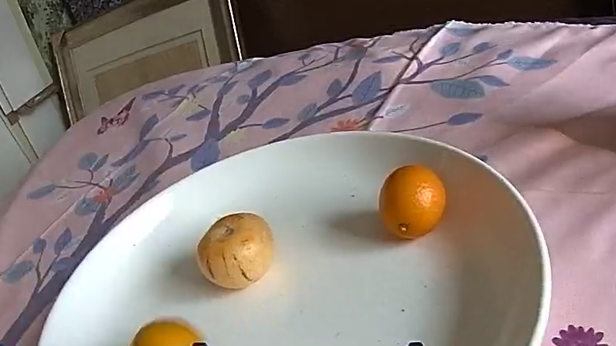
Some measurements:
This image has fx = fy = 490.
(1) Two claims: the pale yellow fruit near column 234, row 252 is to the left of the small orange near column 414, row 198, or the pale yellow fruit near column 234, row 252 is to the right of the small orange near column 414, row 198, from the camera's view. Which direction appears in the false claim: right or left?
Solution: right
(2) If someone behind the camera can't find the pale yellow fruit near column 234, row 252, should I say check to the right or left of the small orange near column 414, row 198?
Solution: left
